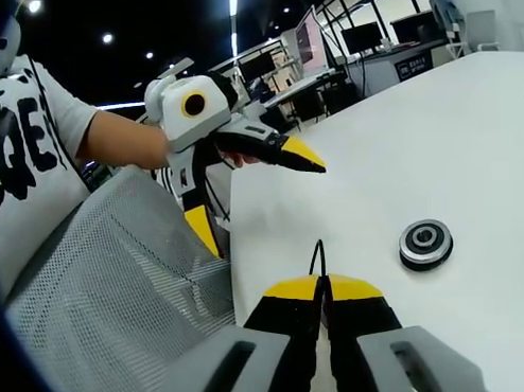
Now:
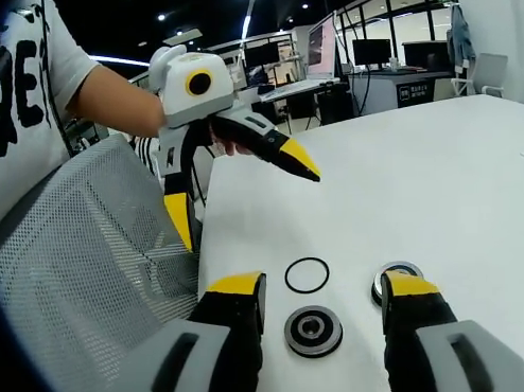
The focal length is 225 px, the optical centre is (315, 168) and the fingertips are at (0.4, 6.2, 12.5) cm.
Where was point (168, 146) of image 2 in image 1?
[179, 169]
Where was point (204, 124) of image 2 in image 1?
[209, 142]
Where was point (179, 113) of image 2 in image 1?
[182, 137]
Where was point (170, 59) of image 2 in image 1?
[162, 90]
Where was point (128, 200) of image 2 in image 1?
[153, 223]
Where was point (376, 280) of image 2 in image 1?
[402, 246]
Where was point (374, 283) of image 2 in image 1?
[402, 249]
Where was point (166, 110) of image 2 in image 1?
[169, 137]
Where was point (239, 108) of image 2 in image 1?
[237, 120]
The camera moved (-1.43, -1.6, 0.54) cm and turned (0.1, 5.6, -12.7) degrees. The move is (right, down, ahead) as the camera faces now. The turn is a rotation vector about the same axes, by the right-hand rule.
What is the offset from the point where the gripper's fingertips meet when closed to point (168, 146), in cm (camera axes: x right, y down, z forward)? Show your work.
Match in image 1: (179, 169)
Lens distortion: too large to triangulate
Depth ≈ 18.3 cm
Right of the camera ≈ -14.2 cm
Down from the camera ≈ -2.1 cm
From the fingertips = (right, down, depth) − fingertips = (-14.2, -2.1, 18.3) − (0.4, 6.2, 12.5) = (-14.6, -8.3, 5.8) cm
Between the fingers? no
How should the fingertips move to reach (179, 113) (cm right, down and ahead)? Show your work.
Match in image 1: (182, 137)
Lens distortion: too large to triangulate
Depth ≈ 18.5 cm
Right of the camera ≈ -13.1 cm
Down from the camera ≈ -5.3 cm
From the fingertips = (right, down, depth) − fingertips = (-13.1, -5.3, 18.5) − (0.4, 6.2, 12.5) = (-13.5, -11.5, 6.0) cm
Between the fingers? no
